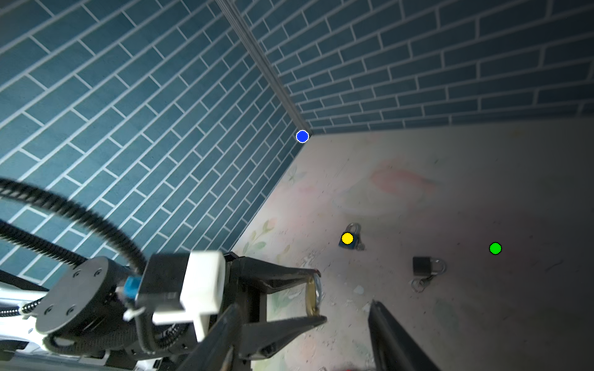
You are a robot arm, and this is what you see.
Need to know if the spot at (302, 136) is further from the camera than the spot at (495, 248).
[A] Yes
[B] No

A

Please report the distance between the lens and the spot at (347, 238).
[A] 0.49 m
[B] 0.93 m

A

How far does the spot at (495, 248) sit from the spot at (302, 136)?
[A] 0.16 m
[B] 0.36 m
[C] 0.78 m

C

